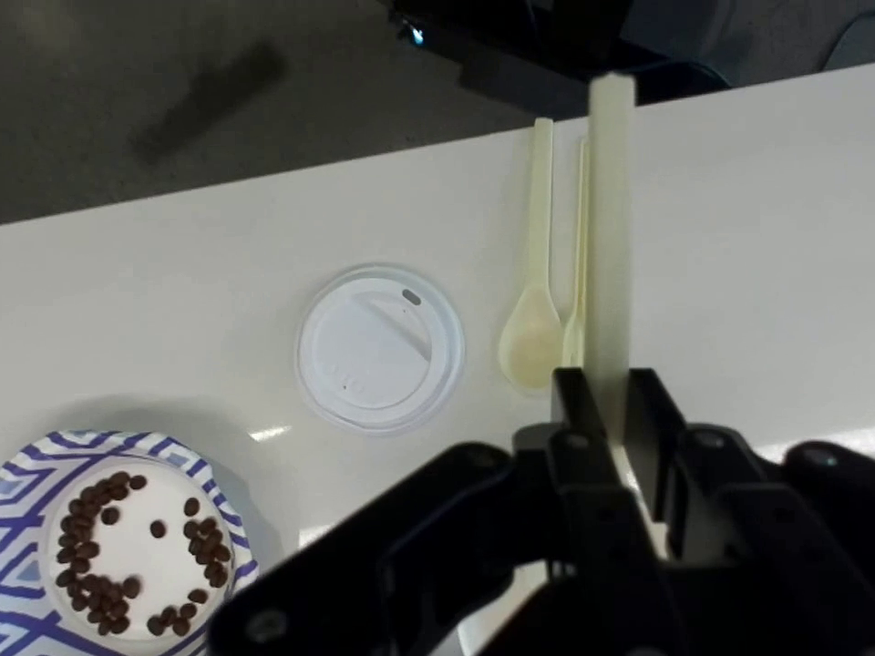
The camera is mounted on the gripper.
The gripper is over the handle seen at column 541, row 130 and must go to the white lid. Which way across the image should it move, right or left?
left
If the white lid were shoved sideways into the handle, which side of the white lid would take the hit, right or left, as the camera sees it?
right
